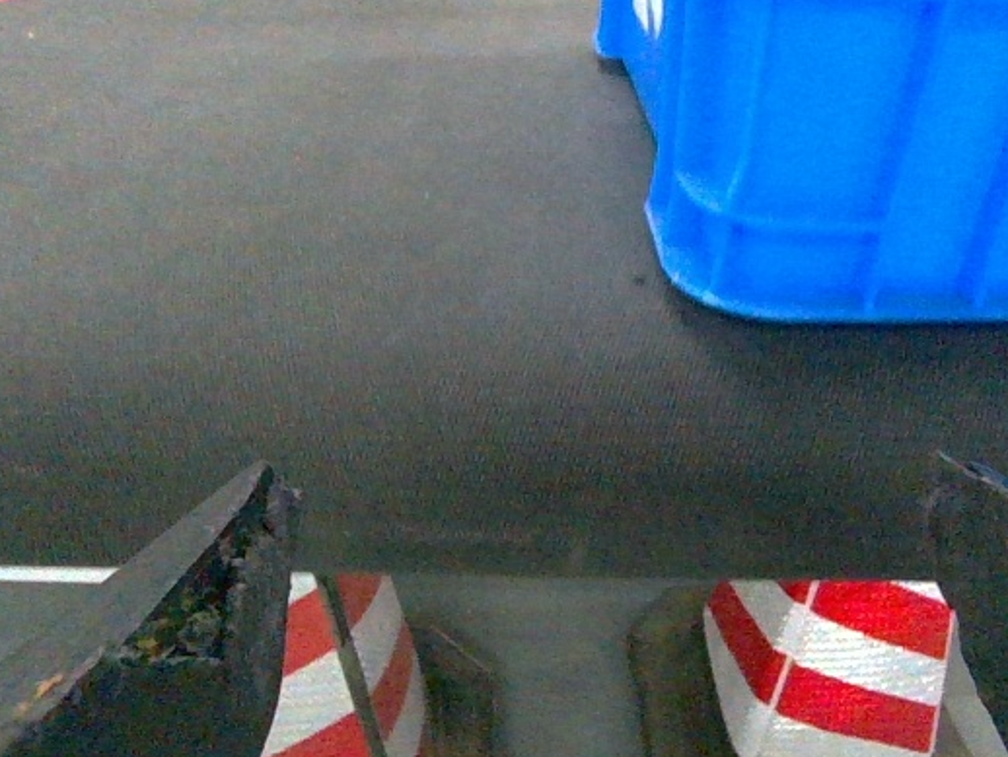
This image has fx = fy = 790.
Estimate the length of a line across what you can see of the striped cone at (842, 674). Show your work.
Actual size ≈ 25.4 cm
Edge pixels: (715, 674), (944, 674)
Apparent size = 944 - 715 = 229 px
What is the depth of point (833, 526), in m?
0.188
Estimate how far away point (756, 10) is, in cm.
17.2
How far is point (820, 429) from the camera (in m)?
0.196
